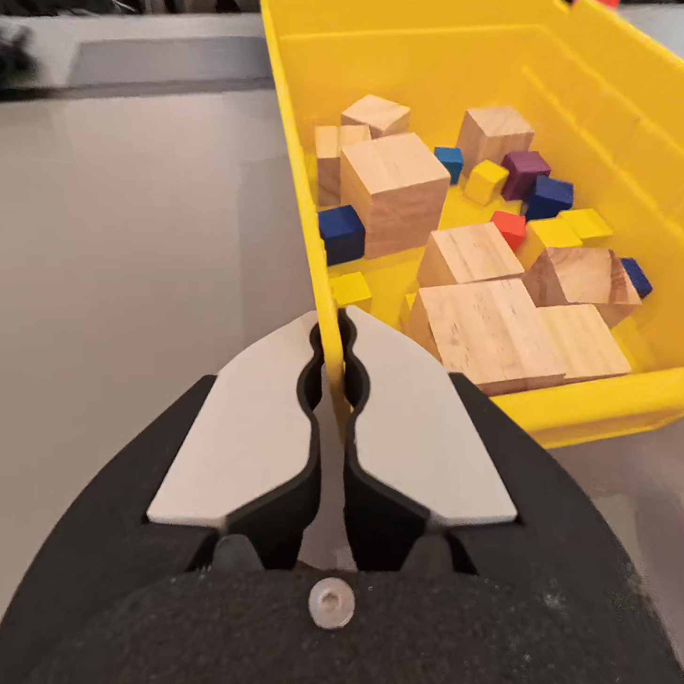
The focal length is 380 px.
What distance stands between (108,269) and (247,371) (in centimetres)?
21.2

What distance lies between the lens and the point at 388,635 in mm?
46

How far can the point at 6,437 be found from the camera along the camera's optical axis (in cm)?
19.2

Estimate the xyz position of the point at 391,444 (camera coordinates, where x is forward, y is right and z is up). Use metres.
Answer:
(0.076, 0.010, -0.021)

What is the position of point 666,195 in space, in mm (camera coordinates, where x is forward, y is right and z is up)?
(211, 179, 81)

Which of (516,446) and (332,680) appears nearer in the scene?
(332,680)

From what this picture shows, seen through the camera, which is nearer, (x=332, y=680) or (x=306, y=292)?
(x=332, y=680)

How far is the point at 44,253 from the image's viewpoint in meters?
0.255

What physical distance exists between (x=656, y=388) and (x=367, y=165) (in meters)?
0.178

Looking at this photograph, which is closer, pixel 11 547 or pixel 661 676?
pixel 661 676

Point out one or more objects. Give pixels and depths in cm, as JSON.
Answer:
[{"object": "grey table", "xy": [83, 256], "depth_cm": 25.5}, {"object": "yellow box", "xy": [648, 125], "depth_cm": 21.7}]

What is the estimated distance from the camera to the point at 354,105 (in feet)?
0.908

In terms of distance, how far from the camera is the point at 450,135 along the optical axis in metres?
0.327

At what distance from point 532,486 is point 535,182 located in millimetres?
257

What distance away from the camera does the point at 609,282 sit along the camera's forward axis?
0.649ft

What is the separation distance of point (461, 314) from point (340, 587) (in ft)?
0.450

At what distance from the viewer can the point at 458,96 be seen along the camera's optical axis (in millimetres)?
306

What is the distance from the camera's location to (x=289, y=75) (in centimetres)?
27.5
